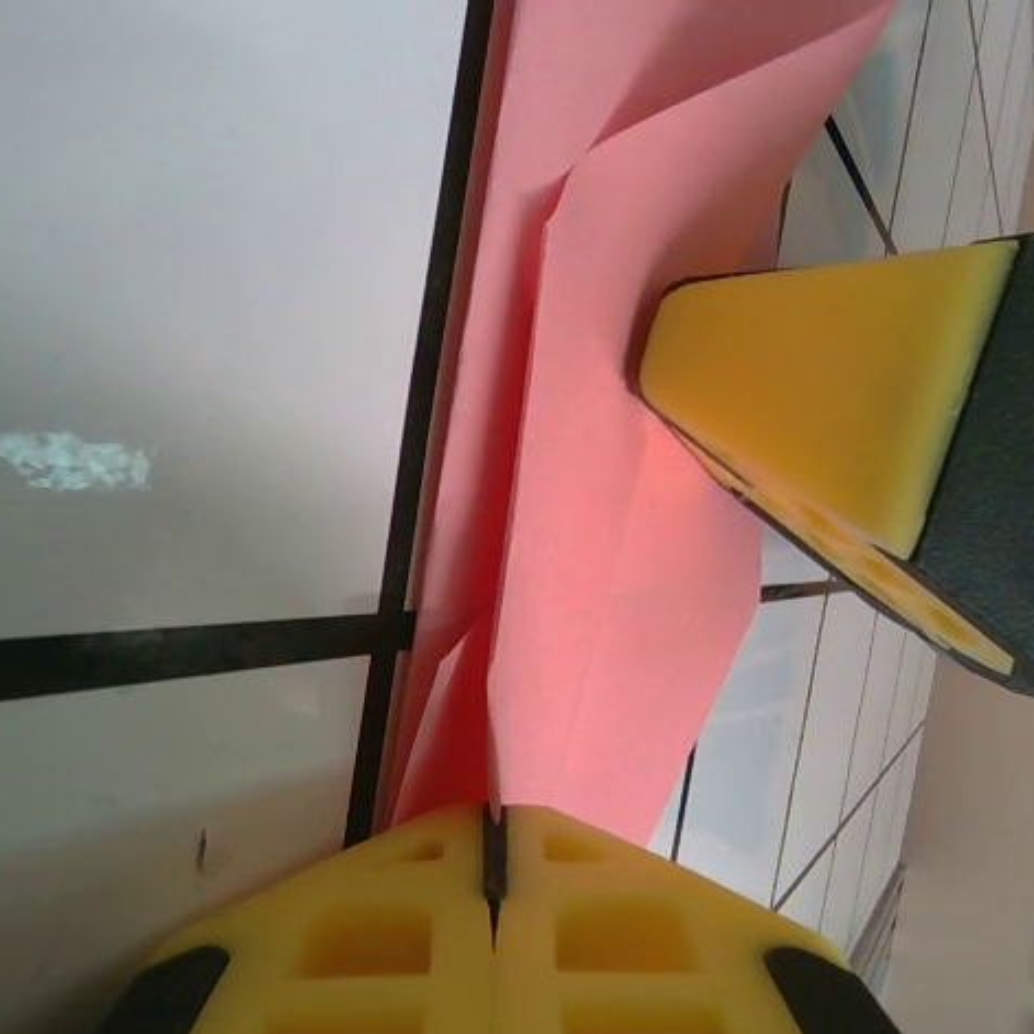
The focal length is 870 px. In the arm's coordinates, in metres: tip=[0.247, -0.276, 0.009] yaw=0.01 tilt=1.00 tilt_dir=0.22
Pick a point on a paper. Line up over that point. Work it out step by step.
Paper: pixel (591, 569)
Spot straight below the gripper: (446, 827)
Offset right in the image ≈ 0.030 m
Offset up in the image ≈ 0.023 m
Image right, in the arm's axes = (cos(yaw), sin(yaw)) = (cos(0.01), sin(0.01)) = (1.000, 0.010)
Image up, in the arm's axes = (-sin(yaw), cos(yaw)) = (-0.010, 1.000)
Move = offset right × image right + offset up × image up = 0.030 × (1.000, 0.010) + 0.023 × (-0.010, 1.000) = (0.030, 0.023) m
New position = tip + move = (0.247, -0.276) + (0.030, 0.023) = (0.277, -0.253) m
Distance to move = √(0.030² + 0.023²) = 0.038 m
Lined up before the move (within 0.02 m)? 0.038 ≥ 0.02, so no
